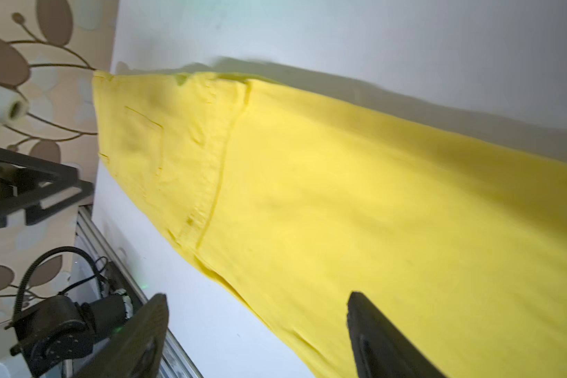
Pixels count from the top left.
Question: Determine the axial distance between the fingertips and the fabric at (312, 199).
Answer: Close to 11.1 cm.

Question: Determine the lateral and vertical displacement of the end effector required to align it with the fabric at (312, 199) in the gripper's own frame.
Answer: The gripper should go 5.1 cm to the right and 2.3 cm down.

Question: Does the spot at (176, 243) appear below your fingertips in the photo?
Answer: No.

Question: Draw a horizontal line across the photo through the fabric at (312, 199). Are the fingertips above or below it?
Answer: The fingertips appear below the fabric at (312, 199) in the photo.

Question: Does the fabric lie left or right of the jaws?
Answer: I'd say right.

